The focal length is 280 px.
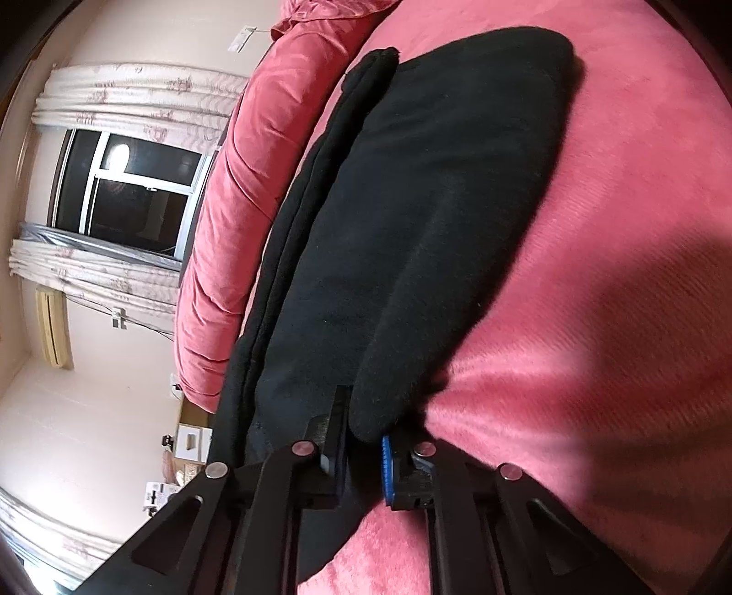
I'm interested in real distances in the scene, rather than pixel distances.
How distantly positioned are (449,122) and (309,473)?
130 mm

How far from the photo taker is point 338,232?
0.458ft

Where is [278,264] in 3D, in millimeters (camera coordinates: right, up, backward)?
(-62, 40, -194)

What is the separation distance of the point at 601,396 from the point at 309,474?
0.252 ft

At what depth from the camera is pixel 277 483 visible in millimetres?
60

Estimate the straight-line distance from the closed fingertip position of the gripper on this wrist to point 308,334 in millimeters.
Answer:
48

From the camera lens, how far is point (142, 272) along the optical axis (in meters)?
1.475

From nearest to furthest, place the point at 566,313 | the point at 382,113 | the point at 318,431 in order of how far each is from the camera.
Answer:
the point at 566,313, the point at 318,431, the point at 382,113

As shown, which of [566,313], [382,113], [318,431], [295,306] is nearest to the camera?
[566,313]

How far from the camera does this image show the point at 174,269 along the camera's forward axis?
1.623m

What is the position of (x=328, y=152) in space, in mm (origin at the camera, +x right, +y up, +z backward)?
(-23, 105, -154)

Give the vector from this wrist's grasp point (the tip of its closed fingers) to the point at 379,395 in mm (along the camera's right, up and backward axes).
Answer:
(4, 11, 36)

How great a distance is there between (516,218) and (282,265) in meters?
0.158

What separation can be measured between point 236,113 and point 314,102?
21.5cm

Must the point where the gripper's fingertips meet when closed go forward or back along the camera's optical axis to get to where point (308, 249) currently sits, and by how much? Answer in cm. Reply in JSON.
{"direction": "forward", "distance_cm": 3.7}

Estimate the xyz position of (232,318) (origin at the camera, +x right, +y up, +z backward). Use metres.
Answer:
(-0.320, 0.003, -0.628)

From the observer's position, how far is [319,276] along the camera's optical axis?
146mm

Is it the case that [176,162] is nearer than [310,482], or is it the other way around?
[310,482]

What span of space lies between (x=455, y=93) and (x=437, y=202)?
0.053 meters

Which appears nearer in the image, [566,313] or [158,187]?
[566,313]

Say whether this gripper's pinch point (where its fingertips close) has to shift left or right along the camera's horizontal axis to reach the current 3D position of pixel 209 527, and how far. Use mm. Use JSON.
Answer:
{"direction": "left", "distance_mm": 36}

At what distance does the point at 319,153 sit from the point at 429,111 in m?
0.088

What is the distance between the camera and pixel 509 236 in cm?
6.8

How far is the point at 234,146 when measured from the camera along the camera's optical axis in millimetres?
446

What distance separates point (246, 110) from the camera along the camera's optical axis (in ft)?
1.374

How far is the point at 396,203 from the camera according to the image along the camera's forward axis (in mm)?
108
